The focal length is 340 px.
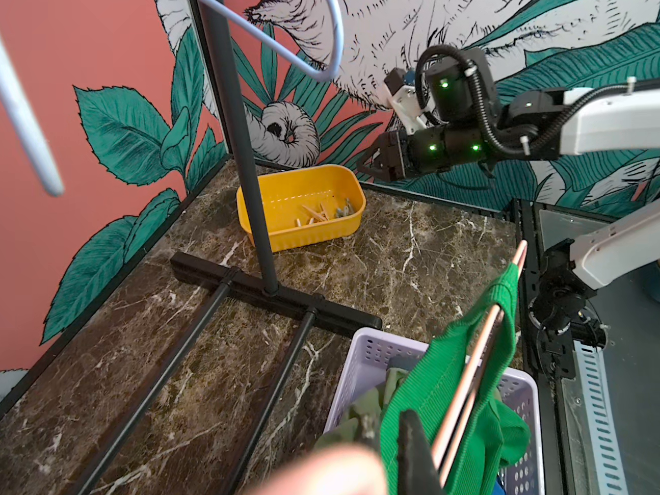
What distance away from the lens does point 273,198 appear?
0.773 meters

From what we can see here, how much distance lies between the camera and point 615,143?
309mm

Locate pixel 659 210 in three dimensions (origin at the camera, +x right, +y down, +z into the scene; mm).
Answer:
(383, -40, 344)

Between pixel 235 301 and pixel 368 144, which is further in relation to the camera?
pixel 368 144

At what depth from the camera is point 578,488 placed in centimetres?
42.2

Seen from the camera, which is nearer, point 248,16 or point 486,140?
point 486,140

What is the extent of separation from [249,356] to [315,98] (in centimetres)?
53.4

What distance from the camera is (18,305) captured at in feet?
1.877

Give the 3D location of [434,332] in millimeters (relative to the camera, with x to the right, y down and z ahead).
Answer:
(182, 136, 575)

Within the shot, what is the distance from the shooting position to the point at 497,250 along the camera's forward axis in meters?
0.679

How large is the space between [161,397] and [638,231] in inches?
26.43

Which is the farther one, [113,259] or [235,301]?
[113,259]

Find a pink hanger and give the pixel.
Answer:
(469, 386)

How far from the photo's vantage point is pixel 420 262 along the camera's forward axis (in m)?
0.671

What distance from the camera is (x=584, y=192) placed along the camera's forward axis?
70.2 cm

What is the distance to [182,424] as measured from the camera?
20.33 inches

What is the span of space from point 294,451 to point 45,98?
0.576 metres

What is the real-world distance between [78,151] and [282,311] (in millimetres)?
395
